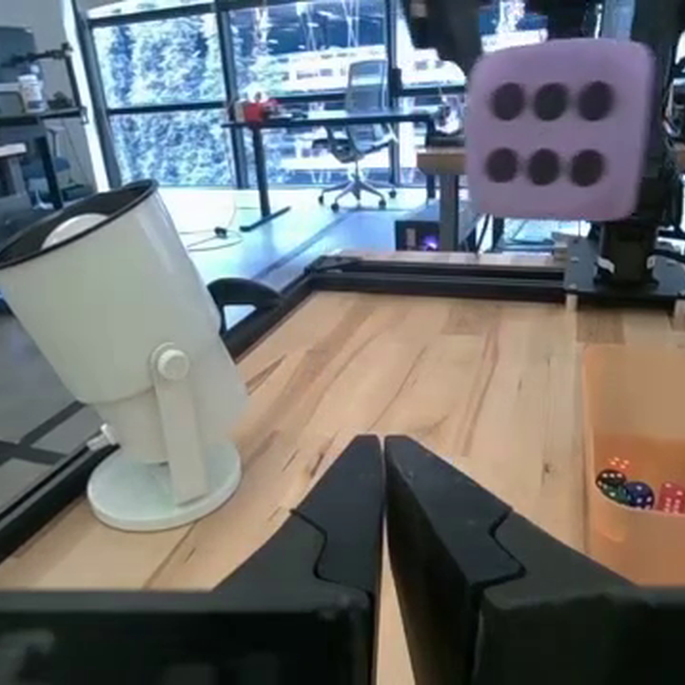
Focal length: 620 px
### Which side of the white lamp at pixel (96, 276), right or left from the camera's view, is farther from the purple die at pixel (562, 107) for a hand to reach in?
left

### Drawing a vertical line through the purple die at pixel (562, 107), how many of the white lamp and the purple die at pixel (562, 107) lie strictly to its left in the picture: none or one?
one

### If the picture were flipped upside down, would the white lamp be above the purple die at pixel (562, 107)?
yes

